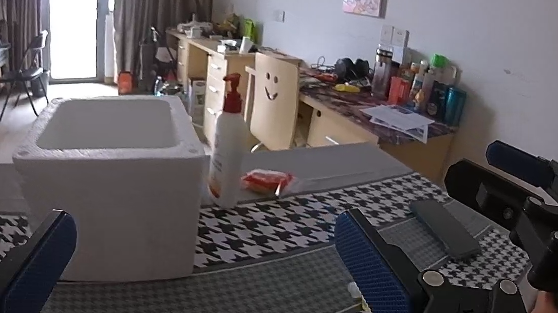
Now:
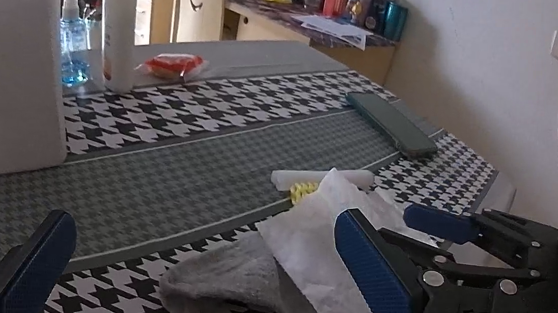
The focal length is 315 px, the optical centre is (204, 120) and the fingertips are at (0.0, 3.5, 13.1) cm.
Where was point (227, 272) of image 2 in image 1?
out of view
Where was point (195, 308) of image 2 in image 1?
out of view
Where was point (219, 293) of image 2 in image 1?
out of view
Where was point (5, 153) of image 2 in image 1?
[145, 267]
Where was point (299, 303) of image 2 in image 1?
out of view
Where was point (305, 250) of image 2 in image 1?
out of view
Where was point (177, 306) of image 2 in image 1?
out of view
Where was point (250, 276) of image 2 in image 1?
out of view
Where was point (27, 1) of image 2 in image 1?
[183, 168]
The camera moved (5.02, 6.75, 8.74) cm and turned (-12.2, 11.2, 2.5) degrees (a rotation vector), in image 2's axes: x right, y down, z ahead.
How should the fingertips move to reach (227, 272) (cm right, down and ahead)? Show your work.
In image 1: out of view, so can't triangulate
Depth ≈ 18.4 cm
Right of the camera ≈ 1.5 cm
Down from the camera ≈ 9.7 cm
Offset = (right, down, depth) - fingertips = (1.5, 9.7, 18.4) - (0.0, 3.5, 13.1) = (1.5, 6.2, 5.3) cm
Would closing now pinch that exact spot? no
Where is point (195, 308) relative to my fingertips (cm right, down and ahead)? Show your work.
In image 1: out of view, so can't triangulate
Depth ≈ 16.1 cm
Right of the camera ≈ -0.5 cm
Down from the camera ≈ 11.1 cm
Offset = (right, down, depth) - fingertips = (-0.5, 11.1, 16.1) - (0.0, 3.5, 13.1) = (-0.5, 7.6, 3.0) cm
Would closing now pinch that exact spot? no
